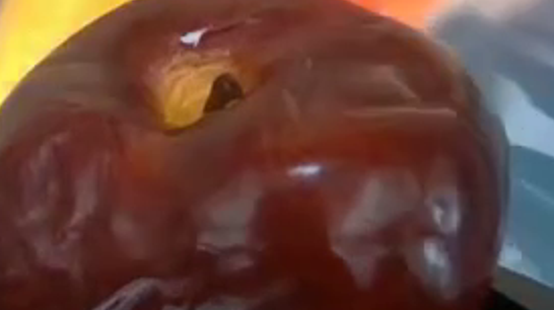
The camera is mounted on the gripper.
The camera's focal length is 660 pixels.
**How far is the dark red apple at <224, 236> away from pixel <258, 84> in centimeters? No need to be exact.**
around 2 cm

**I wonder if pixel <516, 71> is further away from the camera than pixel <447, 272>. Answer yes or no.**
yes

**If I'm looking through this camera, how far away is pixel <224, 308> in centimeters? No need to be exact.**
around 7 cm

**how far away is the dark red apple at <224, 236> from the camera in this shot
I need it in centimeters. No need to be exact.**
around 7 cm

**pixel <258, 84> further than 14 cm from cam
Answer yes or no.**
no

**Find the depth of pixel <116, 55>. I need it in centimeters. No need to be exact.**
around 8 cm

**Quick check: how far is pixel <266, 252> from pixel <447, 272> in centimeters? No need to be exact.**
around 2 cm

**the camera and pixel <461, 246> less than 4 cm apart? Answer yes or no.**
no

